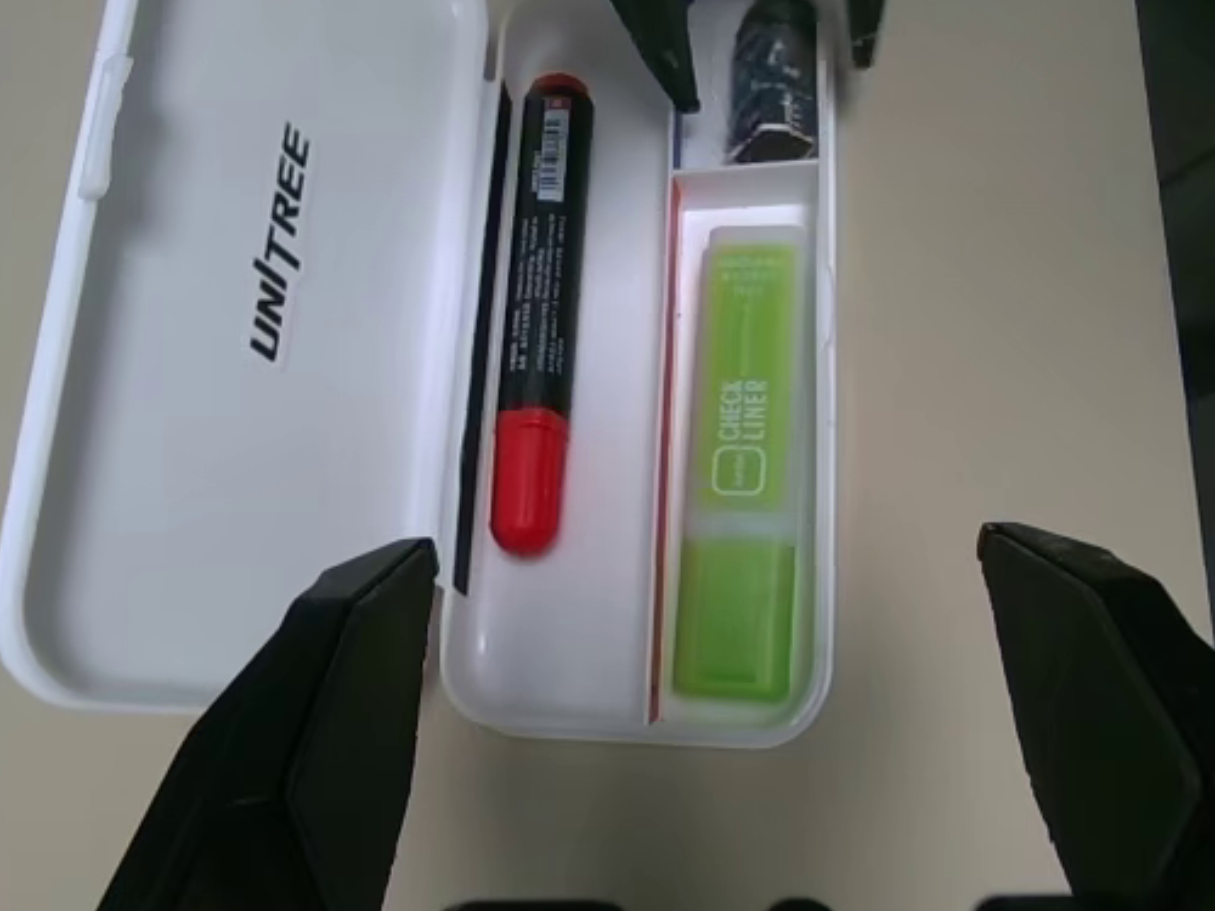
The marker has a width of 1.7 centimetres.
